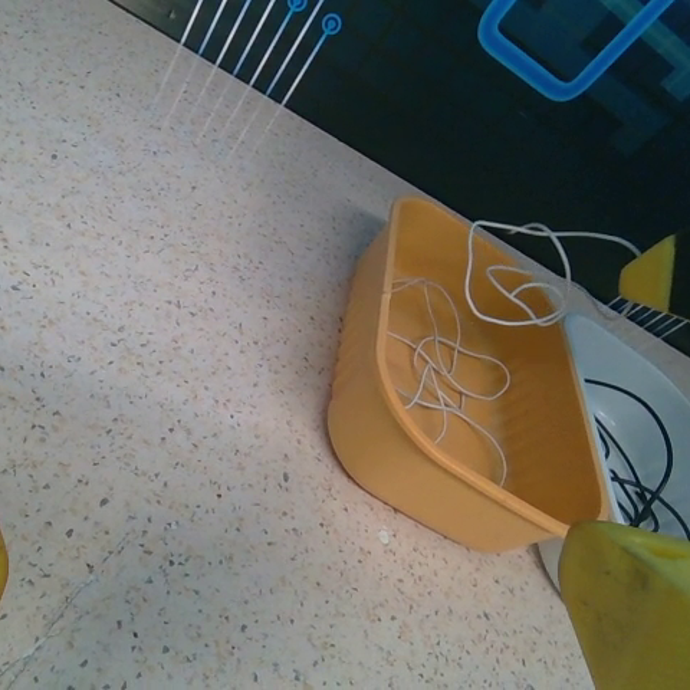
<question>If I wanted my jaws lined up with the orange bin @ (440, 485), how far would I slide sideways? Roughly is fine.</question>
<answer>right 77 mm</answer>
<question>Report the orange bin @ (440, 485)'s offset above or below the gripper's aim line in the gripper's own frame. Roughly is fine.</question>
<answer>down 111 mm</answer>
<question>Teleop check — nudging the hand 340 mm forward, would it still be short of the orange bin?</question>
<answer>no</answer>
